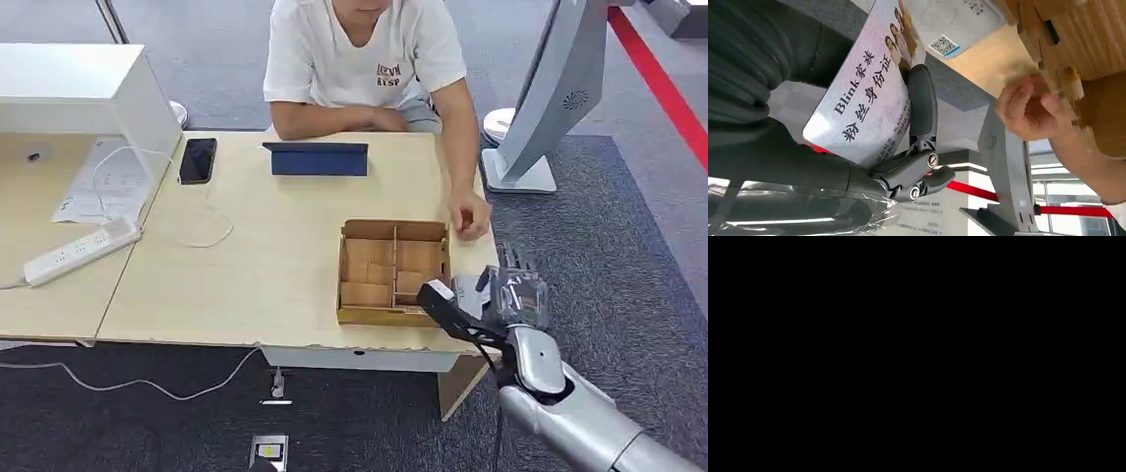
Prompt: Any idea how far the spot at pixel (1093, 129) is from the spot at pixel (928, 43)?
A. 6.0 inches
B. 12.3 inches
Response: A

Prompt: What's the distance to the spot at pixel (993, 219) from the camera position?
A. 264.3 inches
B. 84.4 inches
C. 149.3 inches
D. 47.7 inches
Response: D

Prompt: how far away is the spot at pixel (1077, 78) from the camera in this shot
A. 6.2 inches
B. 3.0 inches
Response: A

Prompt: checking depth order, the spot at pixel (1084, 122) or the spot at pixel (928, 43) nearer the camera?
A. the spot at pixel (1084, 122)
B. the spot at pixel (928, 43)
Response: A

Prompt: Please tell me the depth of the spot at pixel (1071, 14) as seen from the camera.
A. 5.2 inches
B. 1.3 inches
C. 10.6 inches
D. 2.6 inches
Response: A

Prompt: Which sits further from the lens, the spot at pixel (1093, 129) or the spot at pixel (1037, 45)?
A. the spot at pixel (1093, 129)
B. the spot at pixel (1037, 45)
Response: A

